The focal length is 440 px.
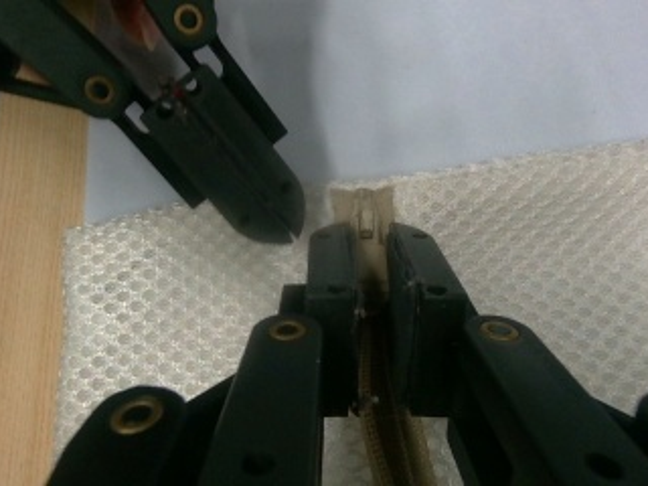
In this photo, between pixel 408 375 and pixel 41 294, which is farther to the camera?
pixel 41 294

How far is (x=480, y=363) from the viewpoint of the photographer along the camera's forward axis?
62mm

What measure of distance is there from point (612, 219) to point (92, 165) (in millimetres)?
147

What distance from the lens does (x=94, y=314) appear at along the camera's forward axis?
0.369 ft

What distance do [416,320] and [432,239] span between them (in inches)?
0.91

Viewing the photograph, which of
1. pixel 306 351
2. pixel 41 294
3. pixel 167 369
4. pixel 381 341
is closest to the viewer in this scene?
pixel 306 351

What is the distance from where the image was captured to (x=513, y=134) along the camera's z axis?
12.6cm

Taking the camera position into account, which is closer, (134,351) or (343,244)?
(343,244)

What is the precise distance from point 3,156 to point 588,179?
19.2 cm

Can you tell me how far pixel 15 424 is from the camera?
0.428ft

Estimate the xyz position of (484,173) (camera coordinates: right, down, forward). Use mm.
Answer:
(45, -19, 122)

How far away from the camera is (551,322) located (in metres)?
0.107

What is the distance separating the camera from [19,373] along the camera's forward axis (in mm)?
135

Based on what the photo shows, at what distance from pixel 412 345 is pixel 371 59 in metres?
0.099

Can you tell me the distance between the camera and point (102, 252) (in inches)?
4.53

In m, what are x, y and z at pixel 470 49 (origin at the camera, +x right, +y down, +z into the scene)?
(0.045, -0.060, 0.136)

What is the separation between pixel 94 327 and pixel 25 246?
58mm

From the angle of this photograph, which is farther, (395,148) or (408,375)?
(395,148)

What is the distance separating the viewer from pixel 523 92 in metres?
0.130

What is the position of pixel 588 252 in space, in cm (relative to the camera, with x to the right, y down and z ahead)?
(6.7, 0.2, 11.1)

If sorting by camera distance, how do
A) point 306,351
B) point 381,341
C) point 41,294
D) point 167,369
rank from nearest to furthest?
point 306,351 → point 381,341 → point 167,369 → point 41,294

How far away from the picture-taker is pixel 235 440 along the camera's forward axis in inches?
1.91

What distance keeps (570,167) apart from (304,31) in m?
0.091
